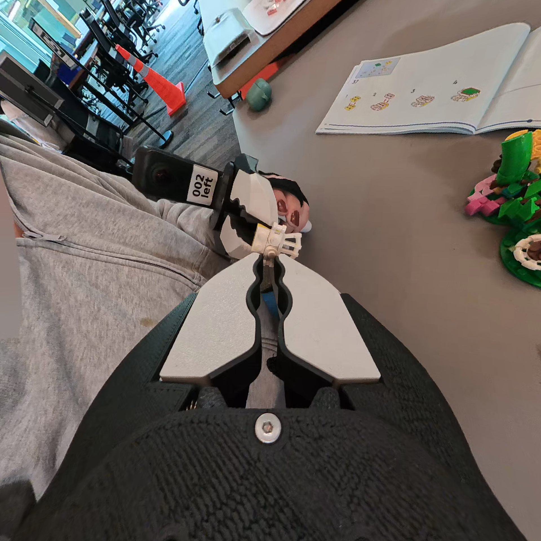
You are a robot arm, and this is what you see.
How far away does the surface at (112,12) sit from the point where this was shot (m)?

Somewhere near 3.540 meters.

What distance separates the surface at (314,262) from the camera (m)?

Depth: 0.277 meters.

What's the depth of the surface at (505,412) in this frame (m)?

Roughly 0.159 meters.

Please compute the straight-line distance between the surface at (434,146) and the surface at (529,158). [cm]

Best guess: 10.0 centimeters.

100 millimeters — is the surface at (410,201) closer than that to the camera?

no

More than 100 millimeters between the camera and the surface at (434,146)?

yes

